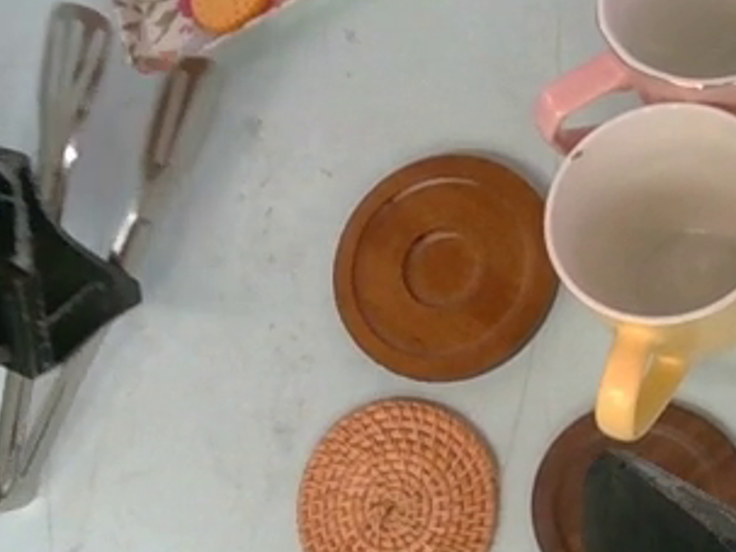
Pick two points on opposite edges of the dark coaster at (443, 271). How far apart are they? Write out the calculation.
Real size ≈ 10.8 cm
Edge pixels: (422, 162), (463, 377)
Size in the image = √((463 − 422)² + (377 − 162)²) = 219 px
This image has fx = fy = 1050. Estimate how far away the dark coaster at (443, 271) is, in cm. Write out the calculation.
Distance = focal length × real size / size in the image = 1050 × 10.8 / 219 = 51.8 cm
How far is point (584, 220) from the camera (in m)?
0.39
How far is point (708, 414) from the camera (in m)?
0.43
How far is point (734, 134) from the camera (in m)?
0.36
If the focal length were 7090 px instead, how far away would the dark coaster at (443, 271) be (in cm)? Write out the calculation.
Distance = focal length × real size / size in the image = 7090 × 10.8 / 219 = 349.6 cm
